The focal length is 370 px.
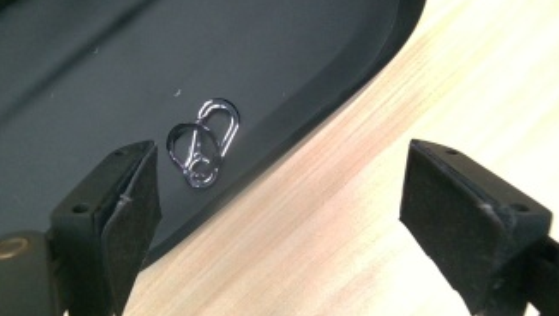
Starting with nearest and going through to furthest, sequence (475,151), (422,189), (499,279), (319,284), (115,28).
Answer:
(499,279)
(422,189)
(115,28)
(319,284)
(475,151)

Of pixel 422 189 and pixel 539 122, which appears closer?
pixel 422 189

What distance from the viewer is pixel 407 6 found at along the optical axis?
0.219 metres

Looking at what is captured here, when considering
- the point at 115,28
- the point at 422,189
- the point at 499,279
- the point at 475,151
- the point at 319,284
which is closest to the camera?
the point at 499,279

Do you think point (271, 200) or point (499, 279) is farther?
point (271, 200)

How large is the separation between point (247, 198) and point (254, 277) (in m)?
0.043

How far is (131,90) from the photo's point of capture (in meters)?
0.191

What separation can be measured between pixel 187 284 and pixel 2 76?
0.473 feet

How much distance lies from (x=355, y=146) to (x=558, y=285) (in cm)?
15.2

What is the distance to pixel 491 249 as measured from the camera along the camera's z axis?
0.246ft

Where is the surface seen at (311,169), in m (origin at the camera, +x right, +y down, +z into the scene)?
(0.017, 0.006, 0.212)

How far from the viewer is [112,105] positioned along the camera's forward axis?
0.618 feet

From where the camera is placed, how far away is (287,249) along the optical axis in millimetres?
208

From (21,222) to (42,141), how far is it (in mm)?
42

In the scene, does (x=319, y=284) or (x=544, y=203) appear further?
(x=544, y=203)

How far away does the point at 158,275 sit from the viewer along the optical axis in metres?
0.192

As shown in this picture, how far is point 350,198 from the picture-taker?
217mm

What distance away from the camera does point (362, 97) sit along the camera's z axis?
8.69 inches

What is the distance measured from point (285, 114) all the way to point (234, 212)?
61 millimetres

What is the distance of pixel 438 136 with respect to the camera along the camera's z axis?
23.1 cm

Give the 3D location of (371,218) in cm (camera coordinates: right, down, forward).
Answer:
(5.2, 3.4, 22.0)

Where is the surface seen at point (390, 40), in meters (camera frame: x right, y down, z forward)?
(0.065, -0.069, 0.222)
